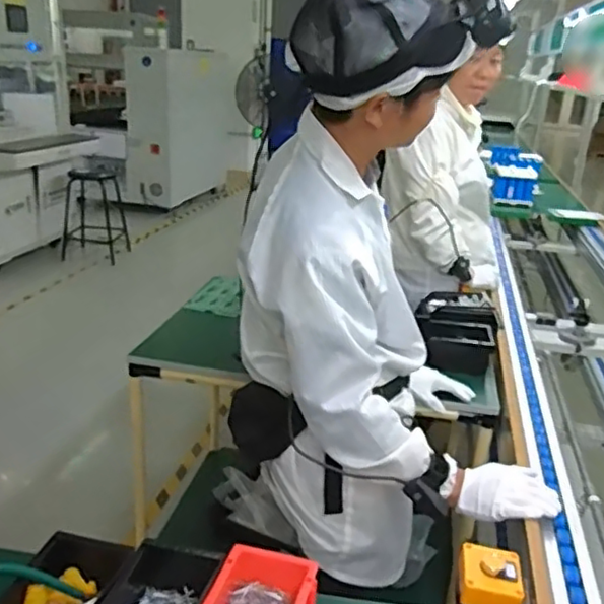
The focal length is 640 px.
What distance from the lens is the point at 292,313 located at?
92.0 centimetres

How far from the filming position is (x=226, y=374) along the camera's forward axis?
4.880 ft

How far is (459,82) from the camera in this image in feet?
6.488

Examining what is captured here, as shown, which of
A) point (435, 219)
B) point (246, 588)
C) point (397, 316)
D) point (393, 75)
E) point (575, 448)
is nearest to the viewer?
point (246, 588)

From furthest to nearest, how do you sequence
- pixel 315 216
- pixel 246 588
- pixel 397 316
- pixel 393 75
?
pixel 397 316 > pixel 315 216 > pixel 393 75 > pixel 246 588

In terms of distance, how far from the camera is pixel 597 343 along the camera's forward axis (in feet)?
6.855

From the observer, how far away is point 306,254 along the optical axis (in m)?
0.917

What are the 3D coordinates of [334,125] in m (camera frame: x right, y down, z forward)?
(0.049, -0.263, 0.967)

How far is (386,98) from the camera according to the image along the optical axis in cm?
89.4

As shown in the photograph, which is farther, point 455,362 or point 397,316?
point 455,362

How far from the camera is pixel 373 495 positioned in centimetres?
110.5

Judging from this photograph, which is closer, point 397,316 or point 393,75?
point 393,75

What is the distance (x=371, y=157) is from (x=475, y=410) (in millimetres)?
648

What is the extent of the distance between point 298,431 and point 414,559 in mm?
879

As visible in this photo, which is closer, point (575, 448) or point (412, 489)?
point (412, 489)

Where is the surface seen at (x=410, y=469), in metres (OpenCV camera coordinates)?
(0.167, 0.258, 0.976)

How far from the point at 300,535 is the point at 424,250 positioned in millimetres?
1122

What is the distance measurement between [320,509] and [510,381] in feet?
1.912

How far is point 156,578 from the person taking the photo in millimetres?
806

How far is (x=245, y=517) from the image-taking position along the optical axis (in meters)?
1.870

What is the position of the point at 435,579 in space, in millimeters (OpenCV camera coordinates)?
(372, 770, 1750)

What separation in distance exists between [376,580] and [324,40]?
878mm

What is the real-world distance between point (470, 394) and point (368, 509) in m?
0.431
